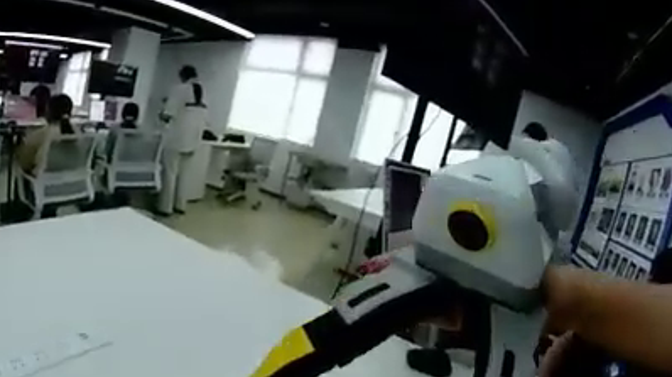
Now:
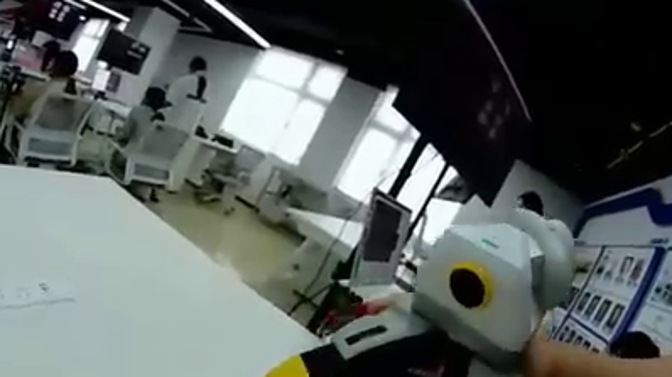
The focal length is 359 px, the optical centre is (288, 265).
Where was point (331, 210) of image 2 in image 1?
[354, 182]
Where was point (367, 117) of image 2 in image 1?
[368, 82]
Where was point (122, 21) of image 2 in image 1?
[103, 48]
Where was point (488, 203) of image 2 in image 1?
[504, 146]
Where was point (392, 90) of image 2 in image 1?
[383, 50]
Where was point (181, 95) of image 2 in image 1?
[180, 105]
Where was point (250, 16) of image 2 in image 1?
[228, 11]
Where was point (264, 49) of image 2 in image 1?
[250, 40]
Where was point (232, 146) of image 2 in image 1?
[244, 141]
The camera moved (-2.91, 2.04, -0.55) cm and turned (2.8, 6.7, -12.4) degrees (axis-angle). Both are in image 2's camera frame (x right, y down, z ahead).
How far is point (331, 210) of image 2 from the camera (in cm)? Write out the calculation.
Same point in image 1: (354, 182)
Lens distortion: small
Without the rotation = (354, 182) rotated by (-2.8, -6.7, 12.4) degrees = (325, 213)
Shift in x = 325 - 331 = -6 px, too small to triangulate
Depth by eye ≈ 484.0 cm
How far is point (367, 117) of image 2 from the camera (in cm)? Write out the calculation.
Same point in image 1: (368, 82)
Lens distortion: too large to triangulate
Depth by eye ≈ 473.4 cm
